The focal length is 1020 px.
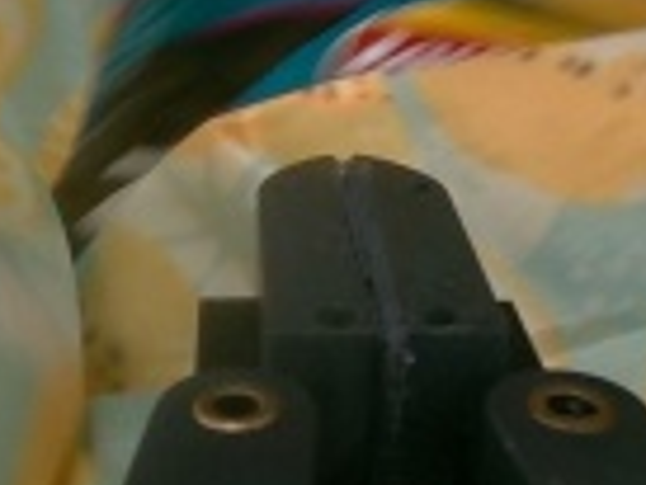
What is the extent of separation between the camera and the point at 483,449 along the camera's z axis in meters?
0.074

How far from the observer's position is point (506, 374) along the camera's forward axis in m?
0.081

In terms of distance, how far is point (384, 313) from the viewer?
83 mm

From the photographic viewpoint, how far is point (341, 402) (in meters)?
0.080

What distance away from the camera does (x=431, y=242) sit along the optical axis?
0.304 feet

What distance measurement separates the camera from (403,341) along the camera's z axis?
3.11 inches

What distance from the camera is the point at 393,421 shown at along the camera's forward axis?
8.0 cm

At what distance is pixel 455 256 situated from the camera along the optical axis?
9.1cm
